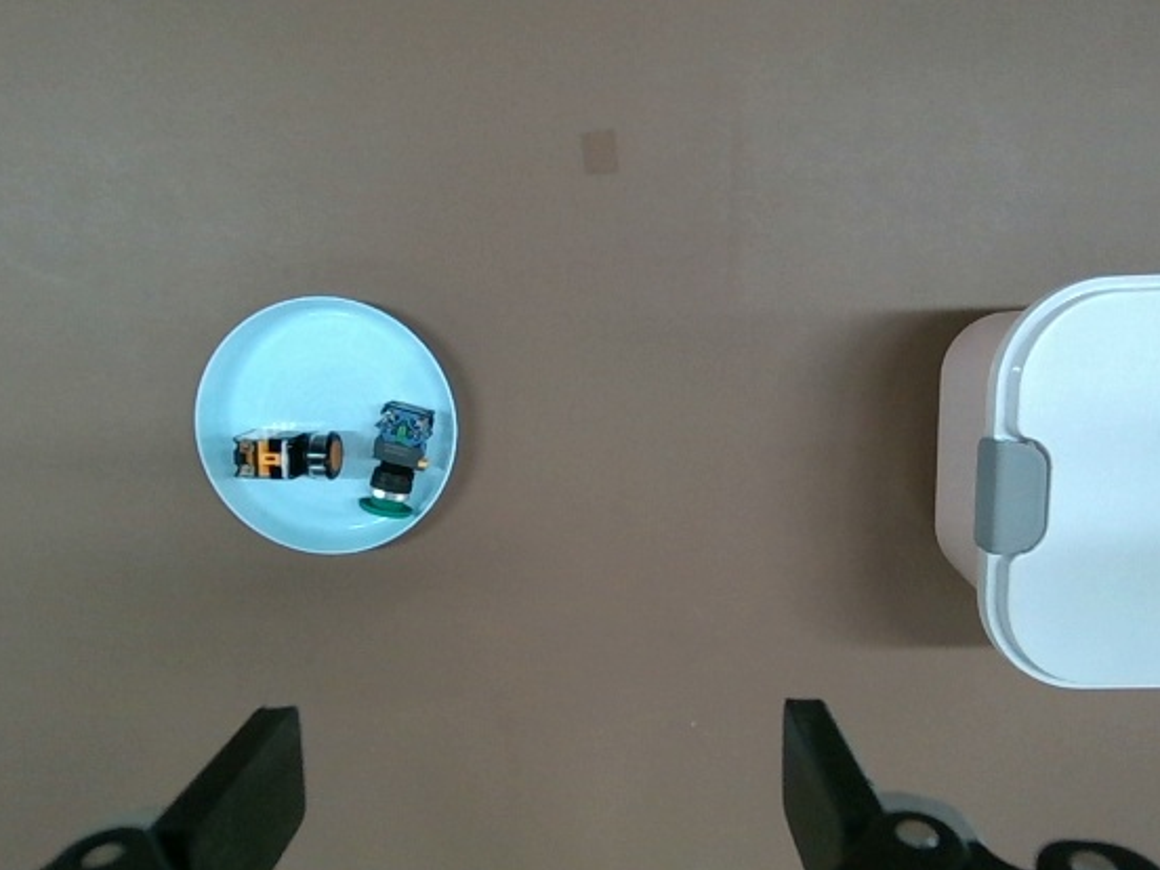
Operator: Give your best guess for how wide the plate @ x=322, y=345 is. No need to be exact.
Robot: Roughly 186 millimeters
Operator: What's the camera depth reading for the switch @ x=288, y=457? No need to be exact.
Robot: Roughly 557 millimeters
